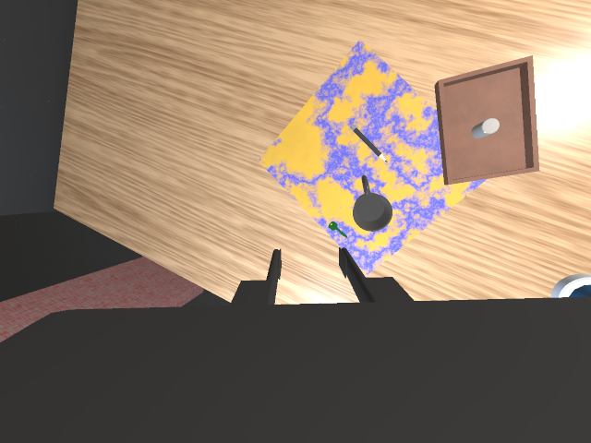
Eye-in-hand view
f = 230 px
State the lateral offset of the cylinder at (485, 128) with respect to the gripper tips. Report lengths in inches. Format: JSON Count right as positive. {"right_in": 12.8}
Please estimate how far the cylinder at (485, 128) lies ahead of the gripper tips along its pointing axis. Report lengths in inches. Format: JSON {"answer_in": 11.1}
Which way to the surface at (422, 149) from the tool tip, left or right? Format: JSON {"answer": "right"}
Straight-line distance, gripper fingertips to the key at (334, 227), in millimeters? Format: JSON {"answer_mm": 393}
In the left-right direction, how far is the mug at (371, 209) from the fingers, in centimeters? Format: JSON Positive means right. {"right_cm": 16.2}
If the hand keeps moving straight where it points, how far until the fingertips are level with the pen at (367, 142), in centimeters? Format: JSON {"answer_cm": 36.8}
